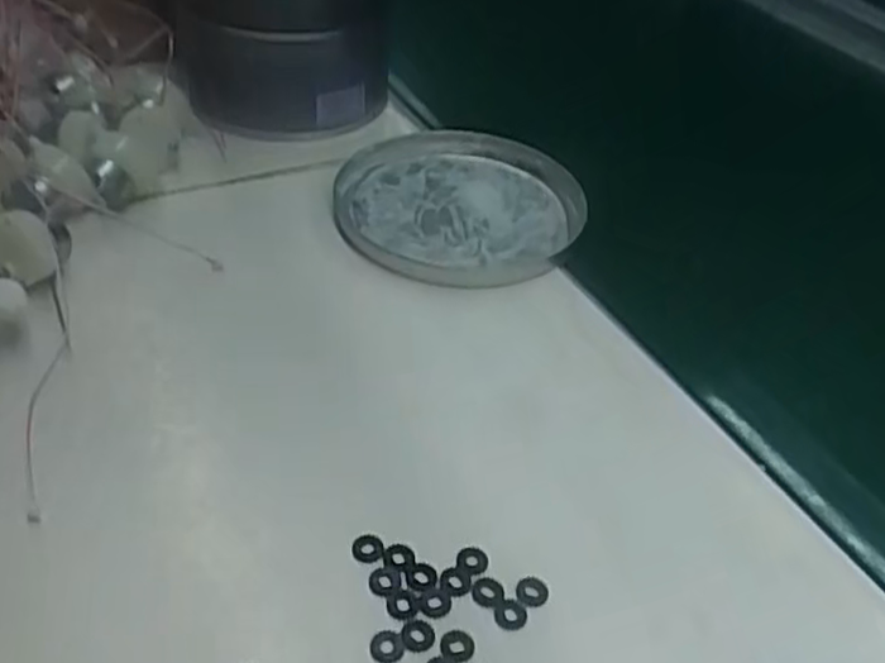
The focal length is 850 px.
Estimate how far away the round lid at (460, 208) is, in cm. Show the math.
Endpoints: (332, 208), (587, 208)
Real size: about 13.7 cm
Size in the image = 587 - 332 = 255 px
Depth = focal length * real size / size in the image = 850 * 13.7 / 255 = 45.7 cm
